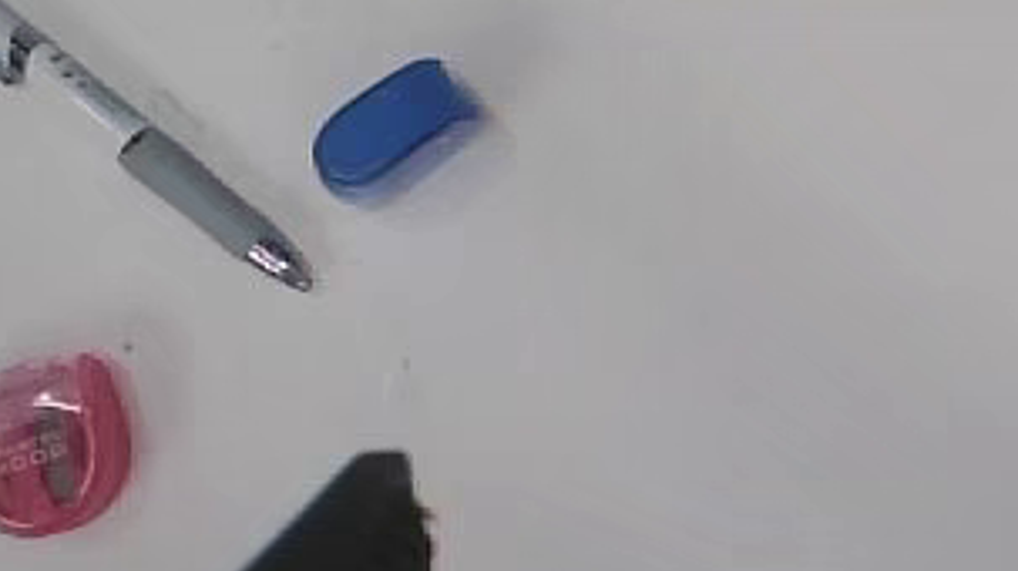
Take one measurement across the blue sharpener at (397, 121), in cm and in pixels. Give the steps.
Real span ≈ 3.9 cm
Opposite edges: (323, 182), (451, 79)
Span in pixels = √((451 - 323)² + (182 - 79)²) = 164 px
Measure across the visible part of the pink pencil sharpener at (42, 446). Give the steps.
Real span ≈ 4.0 cm
Opposite edges: (20, 369), (65, 527)
Span in pixels = √((65 - 20)² + (527 - 369)²) = 164 px
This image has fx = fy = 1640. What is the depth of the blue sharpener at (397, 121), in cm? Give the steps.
Distance from the camera = focal length × real span / span in pixels = 1640 × 3.9 / 164 = 39.0 cm
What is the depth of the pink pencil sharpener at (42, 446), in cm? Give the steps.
Distance from the camera = focal length × real span / span in pixels = 1640 × 4.0 / 164 = 40.0 cm
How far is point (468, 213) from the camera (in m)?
0.42
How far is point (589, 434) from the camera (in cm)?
41.1
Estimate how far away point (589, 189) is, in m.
0.42
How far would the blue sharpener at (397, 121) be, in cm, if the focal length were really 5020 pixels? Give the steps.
Distance from the camera = focal length × real span / span in pixels = 5020 × 3.9 / 164 = 119.4 cm
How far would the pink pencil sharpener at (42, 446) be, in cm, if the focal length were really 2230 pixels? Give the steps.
Distance from the camera = focal length × real span / span in pixels = 2230 × 4.0 / 164 = 54.4 cm
